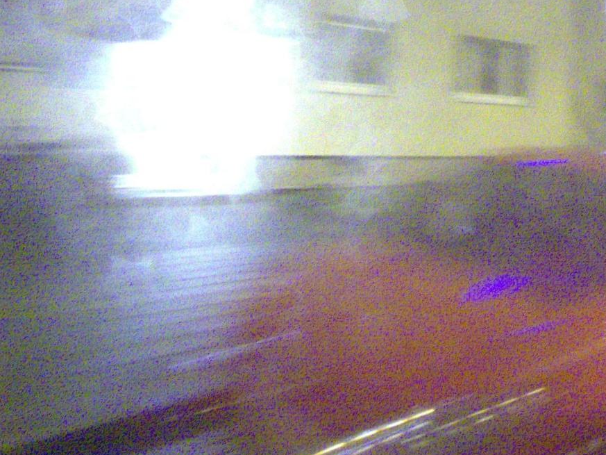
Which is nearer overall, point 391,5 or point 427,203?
point 427,203

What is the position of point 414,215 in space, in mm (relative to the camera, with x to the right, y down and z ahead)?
(611, -63, 3723)

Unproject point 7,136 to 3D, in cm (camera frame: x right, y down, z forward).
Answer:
(-406, -123, 981)

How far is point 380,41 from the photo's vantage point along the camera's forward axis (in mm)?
13588

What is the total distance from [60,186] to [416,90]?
291 inches

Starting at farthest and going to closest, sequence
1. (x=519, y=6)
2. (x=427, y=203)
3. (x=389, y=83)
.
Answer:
(x=519, y=6) > (x=389, y=83) > (x=427, y=203)

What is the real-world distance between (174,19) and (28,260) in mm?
4224

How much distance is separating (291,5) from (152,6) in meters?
2.42

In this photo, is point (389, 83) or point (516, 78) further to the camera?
point (516, 78)

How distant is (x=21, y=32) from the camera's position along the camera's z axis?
9.87 meters

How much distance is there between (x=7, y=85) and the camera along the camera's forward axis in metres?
9.72

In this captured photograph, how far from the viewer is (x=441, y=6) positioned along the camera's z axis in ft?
44.6

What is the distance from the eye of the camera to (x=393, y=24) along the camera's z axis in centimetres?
1315

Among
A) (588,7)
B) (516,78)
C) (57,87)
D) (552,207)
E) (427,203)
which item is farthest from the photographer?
(588,7)

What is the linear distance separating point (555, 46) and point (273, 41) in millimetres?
8293

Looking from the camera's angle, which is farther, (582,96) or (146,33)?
(582,96)

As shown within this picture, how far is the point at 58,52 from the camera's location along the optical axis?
9956 millimetres

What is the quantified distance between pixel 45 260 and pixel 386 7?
847cm

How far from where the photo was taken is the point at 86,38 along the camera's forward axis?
10.1 meters

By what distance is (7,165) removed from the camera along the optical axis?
879 cm

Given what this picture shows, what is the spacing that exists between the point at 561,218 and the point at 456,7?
11009 millimetres

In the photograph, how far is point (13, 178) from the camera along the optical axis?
26.4 ft

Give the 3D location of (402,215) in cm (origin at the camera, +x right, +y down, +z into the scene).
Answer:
(53, -6, 363)
